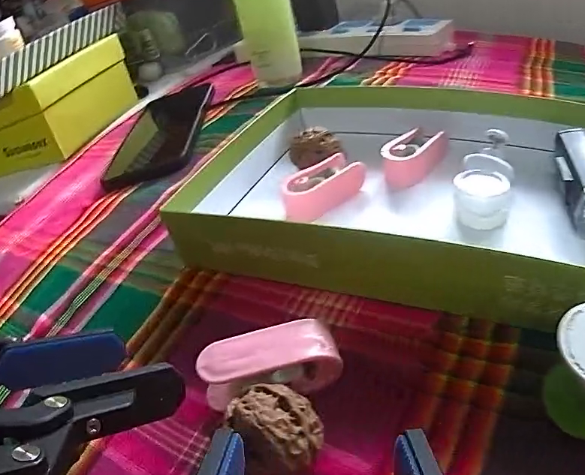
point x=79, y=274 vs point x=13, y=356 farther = point x=79, y=274
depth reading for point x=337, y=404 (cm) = 15
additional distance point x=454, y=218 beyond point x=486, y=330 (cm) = 6
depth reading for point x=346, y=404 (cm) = 15
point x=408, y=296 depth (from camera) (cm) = 17
